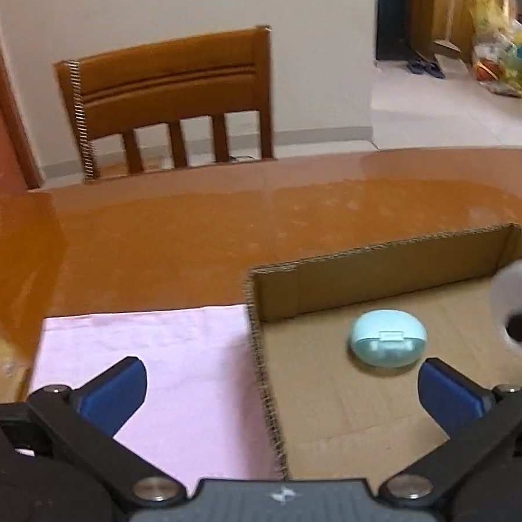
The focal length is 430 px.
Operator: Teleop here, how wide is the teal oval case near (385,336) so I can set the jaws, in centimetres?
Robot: 6.0
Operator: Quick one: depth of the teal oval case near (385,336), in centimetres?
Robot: 31.2
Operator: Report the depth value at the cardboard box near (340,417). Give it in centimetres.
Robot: 28.9
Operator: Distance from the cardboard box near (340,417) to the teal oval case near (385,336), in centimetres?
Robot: 6.9
